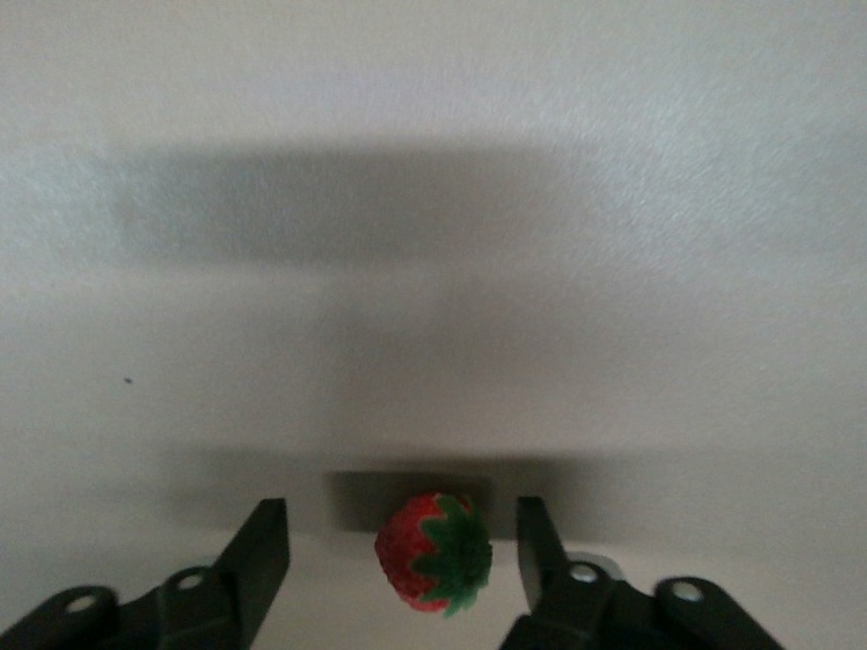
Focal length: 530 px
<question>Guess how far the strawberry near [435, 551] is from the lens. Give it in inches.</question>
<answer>5.5 inches.</answer>
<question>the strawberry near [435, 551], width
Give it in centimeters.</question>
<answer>3.0 centimeters.</answer>
